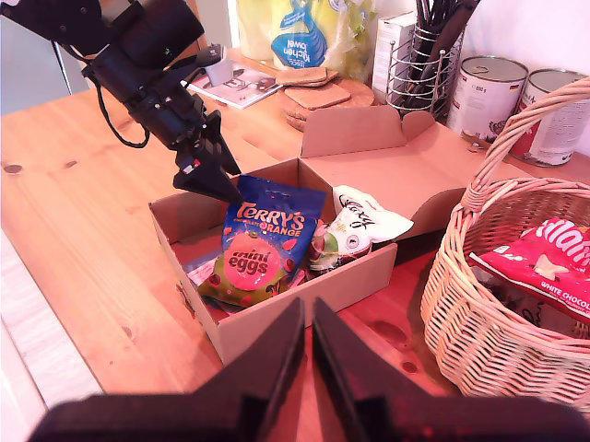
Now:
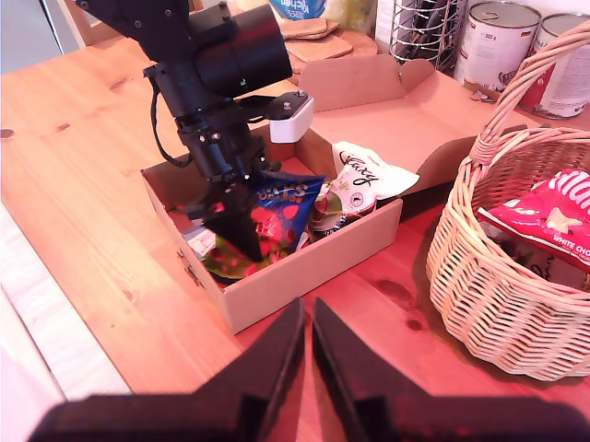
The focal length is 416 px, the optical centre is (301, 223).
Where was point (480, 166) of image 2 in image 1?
[471, 213]
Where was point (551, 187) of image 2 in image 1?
[538, 235]
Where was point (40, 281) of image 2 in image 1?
[40, 315]
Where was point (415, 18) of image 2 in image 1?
[410, 70]
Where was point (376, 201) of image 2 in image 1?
[371, 244]
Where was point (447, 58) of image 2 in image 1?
[440, 107]
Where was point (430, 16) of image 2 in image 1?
[423, 68]
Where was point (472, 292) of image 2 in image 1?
[465, 335]
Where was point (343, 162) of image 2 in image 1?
[342, 205]
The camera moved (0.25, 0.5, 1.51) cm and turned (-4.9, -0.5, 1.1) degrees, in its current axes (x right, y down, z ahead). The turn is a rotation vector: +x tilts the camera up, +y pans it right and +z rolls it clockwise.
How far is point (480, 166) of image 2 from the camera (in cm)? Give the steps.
Same point in image 1: (471, 213)
Lens distortion: small
Corrected for the turn = (471, 213) rotated by (4.9, 0.5, -1.1) degrees = (476, 174)
Shift in y = 174 − 166 = 8 px, too small to triangulate
Estimated depth ≈ 36.9 cm
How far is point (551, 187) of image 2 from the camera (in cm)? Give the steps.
Same point in image 1: (538, 235)
Lens distortion: small
Corrected for the turn = (538, 235) rotated by (4.9, 0.5, -1.1) degrees = (543, 195)
Shift in x = 543 − 551 = -8 px, too small to triangulate
Estimated depth ≈ 32.5 cm
